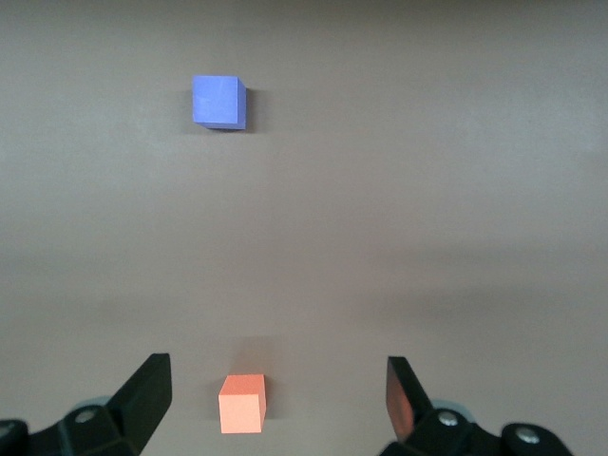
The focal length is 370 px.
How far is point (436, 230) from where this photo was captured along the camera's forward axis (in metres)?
0.565

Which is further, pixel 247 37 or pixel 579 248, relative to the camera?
pixel 579 248

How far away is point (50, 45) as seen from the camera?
532 mm

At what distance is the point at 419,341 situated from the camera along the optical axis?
1.937 ft

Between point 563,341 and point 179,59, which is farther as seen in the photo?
point 563,341

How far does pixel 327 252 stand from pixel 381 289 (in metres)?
0.104

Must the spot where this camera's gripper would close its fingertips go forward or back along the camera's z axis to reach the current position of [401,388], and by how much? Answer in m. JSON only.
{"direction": "back", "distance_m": 0.040}

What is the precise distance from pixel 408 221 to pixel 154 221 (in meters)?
0.391

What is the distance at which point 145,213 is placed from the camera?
56.6cm

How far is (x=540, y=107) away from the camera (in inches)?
21.16

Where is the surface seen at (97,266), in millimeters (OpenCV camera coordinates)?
(-331, 59, 578)

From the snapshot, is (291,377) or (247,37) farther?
(291,377)

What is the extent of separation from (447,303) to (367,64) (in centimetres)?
38.6

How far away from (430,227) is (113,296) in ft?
1.682

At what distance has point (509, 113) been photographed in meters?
0.539

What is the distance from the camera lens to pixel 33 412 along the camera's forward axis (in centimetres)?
61.5

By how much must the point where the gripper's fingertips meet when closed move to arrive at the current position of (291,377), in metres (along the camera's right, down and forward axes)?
(-0.014, 0.184, 0.438)

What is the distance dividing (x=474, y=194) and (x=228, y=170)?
0.375 meters

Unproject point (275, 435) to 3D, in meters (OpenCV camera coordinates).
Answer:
(-0.053, 0.349, 0.618)

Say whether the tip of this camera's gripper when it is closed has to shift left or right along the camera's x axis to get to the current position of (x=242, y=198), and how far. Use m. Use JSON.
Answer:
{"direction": "left", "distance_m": 0.086}

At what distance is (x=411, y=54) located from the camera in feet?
1.737

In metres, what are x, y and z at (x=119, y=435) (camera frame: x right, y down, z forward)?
(-0.054, 0.059, 0.104)

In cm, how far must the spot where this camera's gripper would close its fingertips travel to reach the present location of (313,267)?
41.2

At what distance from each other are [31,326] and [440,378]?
26.47 inches

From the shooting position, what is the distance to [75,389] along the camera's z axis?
608 millimetres
